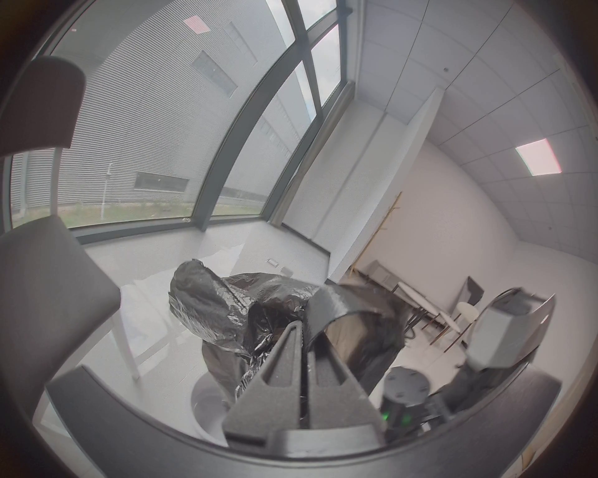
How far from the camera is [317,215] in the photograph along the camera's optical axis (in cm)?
283.3

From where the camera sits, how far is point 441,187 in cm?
217.7

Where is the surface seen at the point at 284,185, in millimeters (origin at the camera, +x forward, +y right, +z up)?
(2573, -221, 902)

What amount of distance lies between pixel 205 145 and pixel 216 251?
84.3 cm

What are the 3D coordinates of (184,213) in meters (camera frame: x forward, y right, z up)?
(1.224, -0.990, 0.232)

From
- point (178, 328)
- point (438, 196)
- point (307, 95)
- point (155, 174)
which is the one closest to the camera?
point (178, 328)

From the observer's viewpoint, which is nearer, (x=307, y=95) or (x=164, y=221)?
(x=164, y=221)

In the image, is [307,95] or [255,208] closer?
[307,95]

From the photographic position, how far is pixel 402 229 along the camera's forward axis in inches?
95.04

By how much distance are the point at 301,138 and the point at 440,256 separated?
317.0 centimetres

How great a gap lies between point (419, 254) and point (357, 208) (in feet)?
4.49

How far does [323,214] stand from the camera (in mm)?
2814

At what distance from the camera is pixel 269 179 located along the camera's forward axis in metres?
2.26

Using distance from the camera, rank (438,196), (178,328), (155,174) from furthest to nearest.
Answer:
(438,196) → (155,174) → (178,328)

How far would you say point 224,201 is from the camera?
1636 mm

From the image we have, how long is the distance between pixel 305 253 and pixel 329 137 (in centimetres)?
207.4

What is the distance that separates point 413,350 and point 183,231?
263.3 centimetres

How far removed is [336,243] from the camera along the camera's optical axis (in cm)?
284.7

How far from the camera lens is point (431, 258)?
2.35 metres

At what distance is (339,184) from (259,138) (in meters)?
1.62

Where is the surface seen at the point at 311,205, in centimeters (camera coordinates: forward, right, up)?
(281.7, 24.7, 60.1)

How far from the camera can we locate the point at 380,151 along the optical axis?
2.41 metres

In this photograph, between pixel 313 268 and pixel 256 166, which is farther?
pixel 313 268
